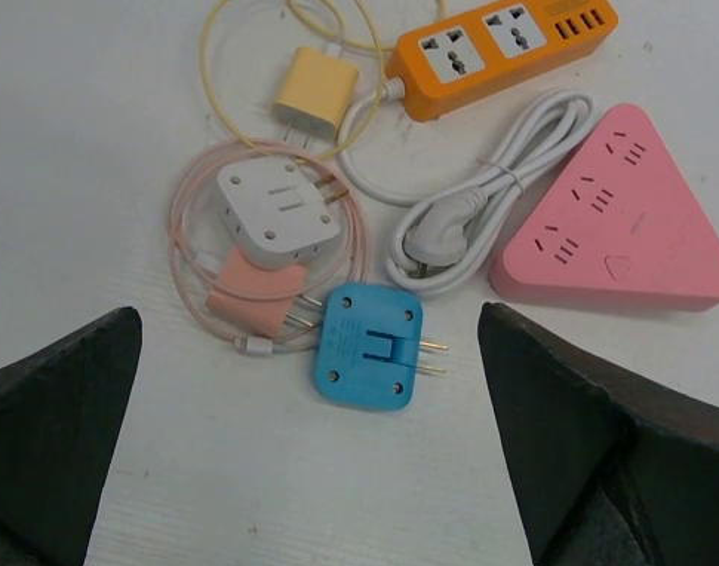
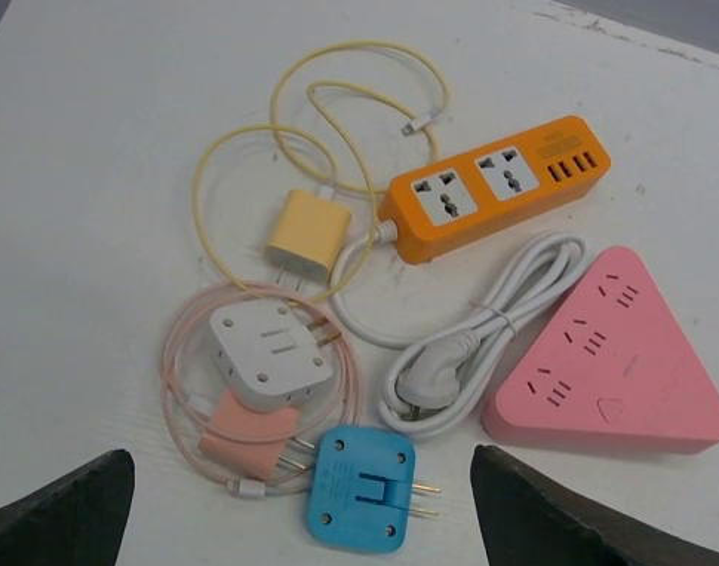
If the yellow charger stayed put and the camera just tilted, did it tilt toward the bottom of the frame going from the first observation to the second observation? No.
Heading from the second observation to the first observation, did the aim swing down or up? Down.
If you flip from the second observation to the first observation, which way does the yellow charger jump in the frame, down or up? Up.
